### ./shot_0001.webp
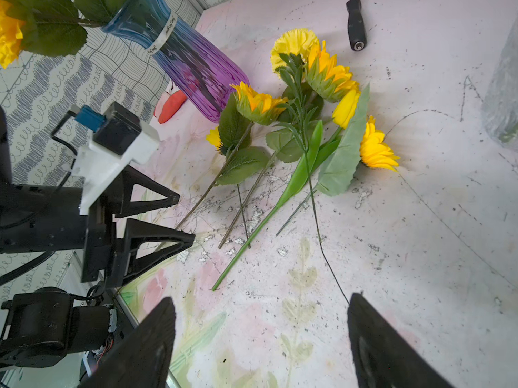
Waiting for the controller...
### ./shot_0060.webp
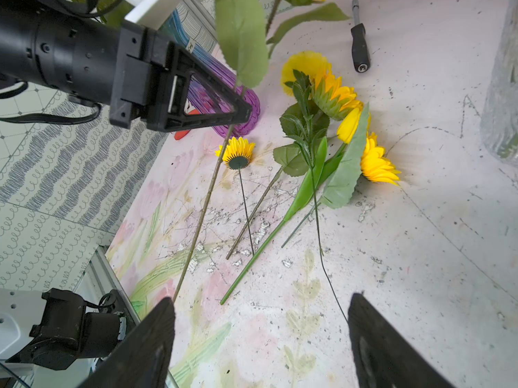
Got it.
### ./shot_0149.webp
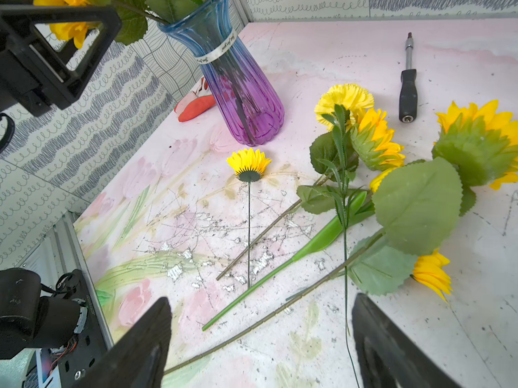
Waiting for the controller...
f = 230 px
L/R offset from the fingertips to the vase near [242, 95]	left: 2.7 centimetres
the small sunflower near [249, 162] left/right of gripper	left
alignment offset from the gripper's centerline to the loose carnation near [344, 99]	right: 11.3 centimetres, then up: 3.5 centimetres
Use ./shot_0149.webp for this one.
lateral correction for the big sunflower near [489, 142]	right: 20.6 centimetres
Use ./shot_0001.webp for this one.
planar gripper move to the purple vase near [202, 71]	left: 8.9 centimetres, then up: 6.4 centimetres
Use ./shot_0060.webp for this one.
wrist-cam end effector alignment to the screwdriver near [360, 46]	right: 14.8 centimetres, then up: 9.6 centimetres
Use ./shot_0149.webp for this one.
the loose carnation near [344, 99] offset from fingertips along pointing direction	25.9 centimetres
